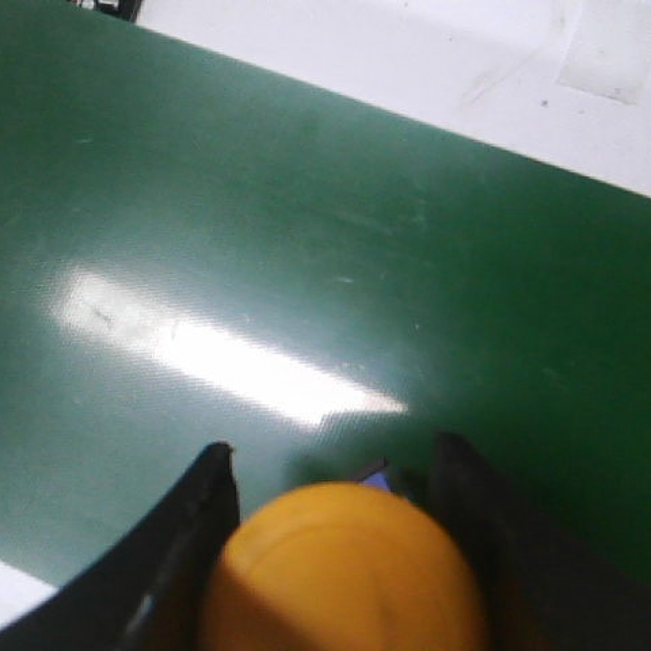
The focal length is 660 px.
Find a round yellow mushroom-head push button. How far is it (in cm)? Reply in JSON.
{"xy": [339, 566], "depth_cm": 8.5}
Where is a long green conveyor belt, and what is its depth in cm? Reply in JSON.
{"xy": [171, 247], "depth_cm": 18.6}
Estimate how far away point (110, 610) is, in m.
0.069
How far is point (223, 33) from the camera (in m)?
0.271
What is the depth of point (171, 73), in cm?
19.6
